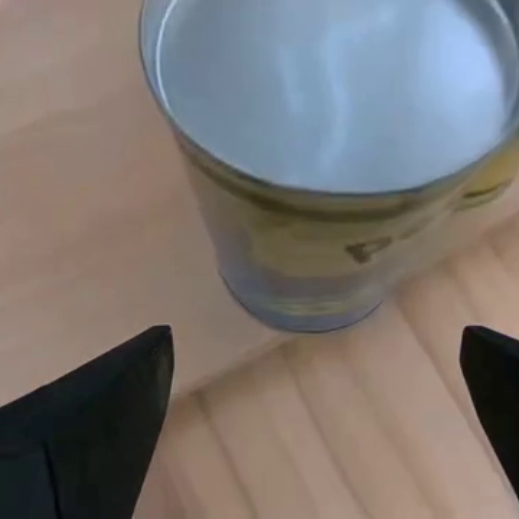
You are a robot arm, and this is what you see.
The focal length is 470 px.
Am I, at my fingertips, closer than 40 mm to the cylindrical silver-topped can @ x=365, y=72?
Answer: nope
